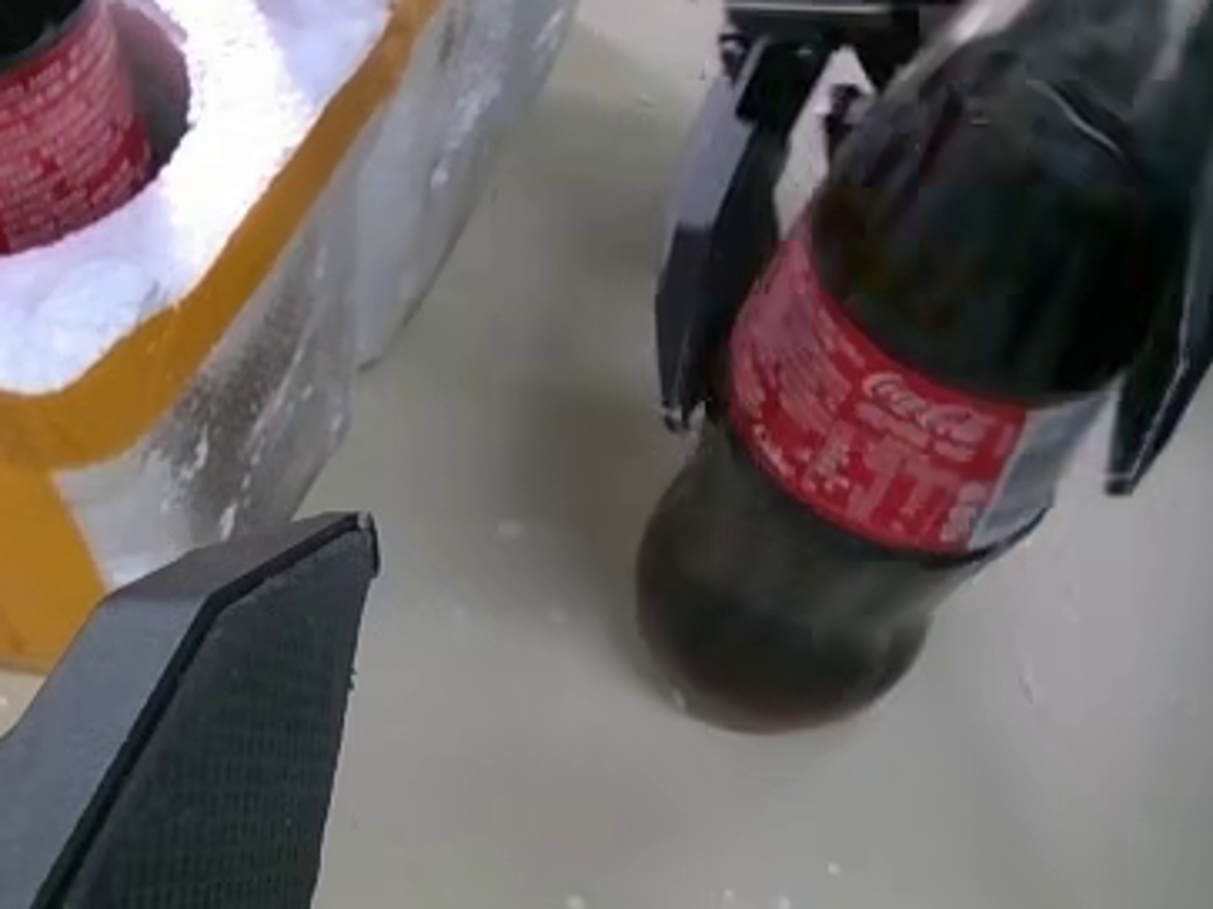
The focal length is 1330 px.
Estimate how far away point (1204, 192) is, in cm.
15.8
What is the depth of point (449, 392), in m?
0.262
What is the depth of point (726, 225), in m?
0.201
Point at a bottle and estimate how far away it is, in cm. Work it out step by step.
Position in the image: (984, 262)
Endpoints: (855, 130), (1158, 313)
Apparent size = √((1158 − 855)² + (313 − 130)²) = 354 px
Actual size ≈ 4.3 cm
Depth = focal length × actual size ÷ apparent size = 1330 × 4.3 ÷ 354 = 16.2 cm
